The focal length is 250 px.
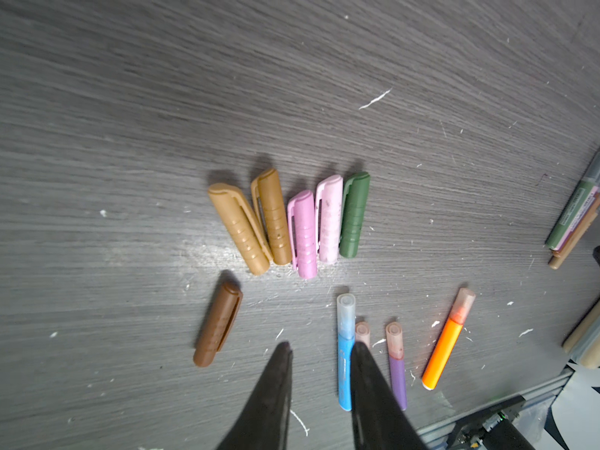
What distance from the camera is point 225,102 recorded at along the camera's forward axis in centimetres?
12.9

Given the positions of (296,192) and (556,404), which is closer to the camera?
(296,192)

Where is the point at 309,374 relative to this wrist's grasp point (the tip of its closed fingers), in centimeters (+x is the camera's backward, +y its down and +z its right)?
(-14.3, 8.2, 0.4)

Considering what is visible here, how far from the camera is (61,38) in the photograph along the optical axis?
0.10m

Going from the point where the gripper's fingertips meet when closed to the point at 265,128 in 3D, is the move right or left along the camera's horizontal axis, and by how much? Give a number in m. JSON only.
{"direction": "left", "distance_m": 0.026}

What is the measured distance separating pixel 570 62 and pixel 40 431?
46.3 centimetres

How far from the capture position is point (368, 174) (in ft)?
0.57

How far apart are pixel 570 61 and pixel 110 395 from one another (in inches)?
16.73

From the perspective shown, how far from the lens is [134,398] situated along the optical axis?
0.19 meters

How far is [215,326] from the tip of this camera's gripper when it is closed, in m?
0.10

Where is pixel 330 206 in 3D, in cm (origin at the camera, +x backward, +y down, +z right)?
(-15.9, -1.2, 2.1)

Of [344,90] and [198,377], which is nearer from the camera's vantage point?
[344,90]

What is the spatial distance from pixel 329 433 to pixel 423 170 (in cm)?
28.7

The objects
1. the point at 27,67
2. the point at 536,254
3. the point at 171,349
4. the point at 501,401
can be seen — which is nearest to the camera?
the point at 27,67

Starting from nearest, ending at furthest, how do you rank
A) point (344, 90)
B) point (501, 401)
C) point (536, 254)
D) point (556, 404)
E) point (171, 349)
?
point (344, 90) → point (171, 349) → point (536, 254) → point (501, 401) → point (556, 404)

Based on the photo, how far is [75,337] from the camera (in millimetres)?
156

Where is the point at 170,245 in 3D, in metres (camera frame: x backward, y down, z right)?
(-0.150, 0.010, -0.073)

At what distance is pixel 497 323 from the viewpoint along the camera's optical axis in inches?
13.03

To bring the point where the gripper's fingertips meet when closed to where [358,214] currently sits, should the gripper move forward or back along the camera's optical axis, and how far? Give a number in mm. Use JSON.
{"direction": "forward", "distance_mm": 72}

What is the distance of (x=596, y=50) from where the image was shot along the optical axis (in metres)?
0.20

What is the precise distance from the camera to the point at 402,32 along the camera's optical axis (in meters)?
0.14

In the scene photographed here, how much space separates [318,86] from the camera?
139mm

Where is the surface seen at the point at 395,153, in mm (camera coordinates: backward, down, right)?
(-172, -48, 68)

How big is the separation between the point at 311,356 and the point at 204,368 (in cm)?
8.8

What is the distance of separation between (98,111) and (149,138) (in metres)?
0.02

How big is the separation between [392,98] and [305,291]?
0.464ft

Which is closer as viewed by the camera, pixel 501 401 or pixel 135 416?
pixel 135 416
